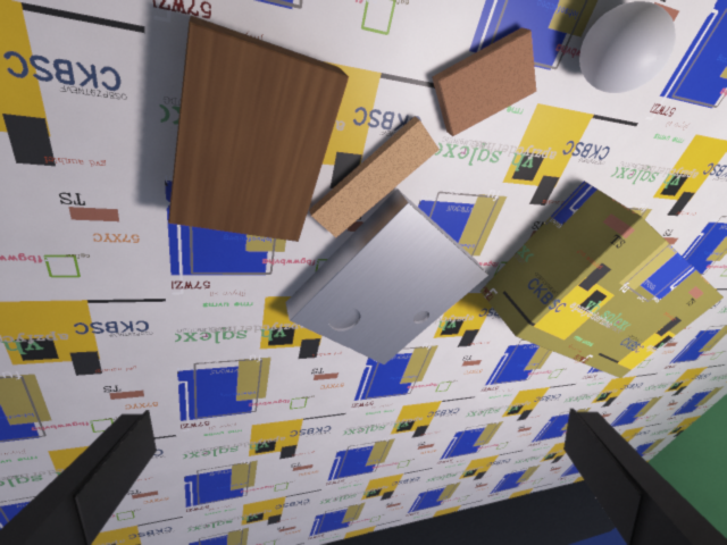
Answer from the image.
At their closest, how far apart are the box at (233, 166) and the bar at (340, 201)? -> 9 mm
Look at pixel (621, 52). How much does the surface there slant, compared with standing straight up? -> 41°
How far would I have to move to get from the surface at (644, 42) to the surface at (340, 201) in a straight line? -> 216 mm
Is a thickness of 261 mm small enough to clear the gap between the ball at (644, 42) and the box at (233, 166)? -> no
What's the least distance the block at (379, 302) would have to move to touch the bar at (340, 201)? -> 8 mm
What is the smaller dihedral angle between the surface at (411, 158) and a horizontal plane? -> 0°
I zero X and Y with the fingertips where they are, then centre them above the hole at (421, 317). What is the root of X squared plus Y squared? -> 213 mm
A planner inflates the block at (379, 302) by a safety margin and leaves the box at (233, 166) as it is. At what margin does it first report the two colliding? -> 46 mm
